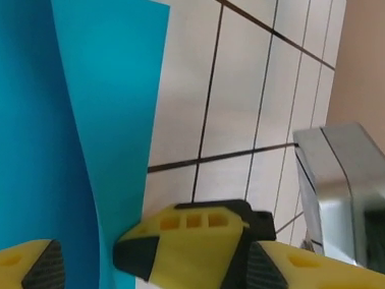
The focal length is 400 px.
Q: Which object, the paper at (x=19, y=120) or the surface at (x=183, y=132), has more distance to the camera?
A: I think the surface at (x=183, y=132).
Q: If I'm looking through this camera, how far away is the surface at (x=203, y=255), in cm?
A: About 19.6 centimetres.
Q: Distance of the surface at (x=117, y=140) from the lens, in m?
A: 0.179 metres from the camera.
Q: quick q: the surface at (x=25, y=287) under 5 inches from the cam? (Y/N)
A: Y.
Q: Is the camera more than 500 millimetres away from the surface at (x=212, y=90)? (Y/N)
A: N.
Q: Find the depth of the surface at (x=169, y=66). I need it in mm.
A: Depth: 205 millimetres.
